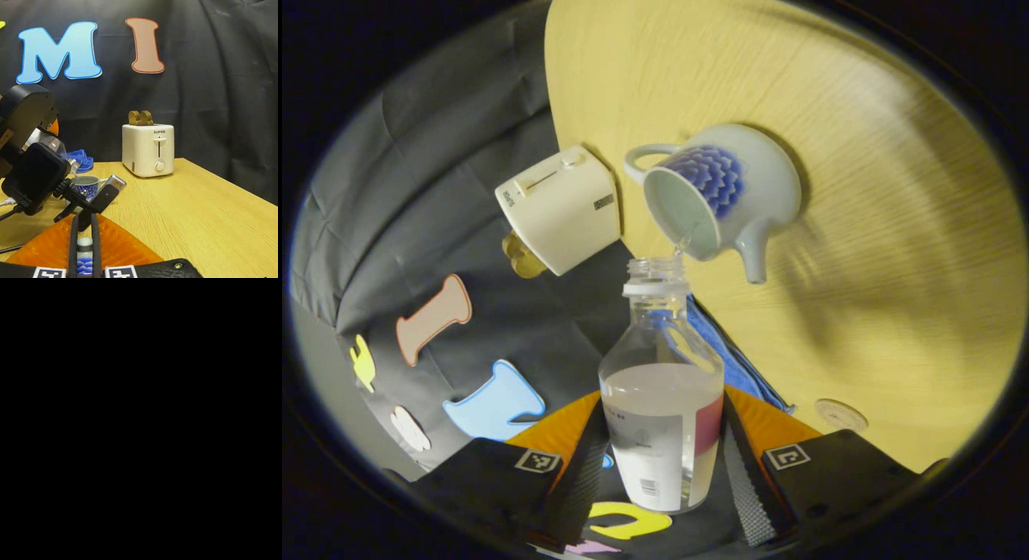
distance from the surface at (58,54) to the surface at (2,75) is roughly 0.26 m
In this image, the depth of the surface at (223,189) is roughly 0.43 m.
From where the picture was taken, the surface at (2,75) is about 0.59 m away.
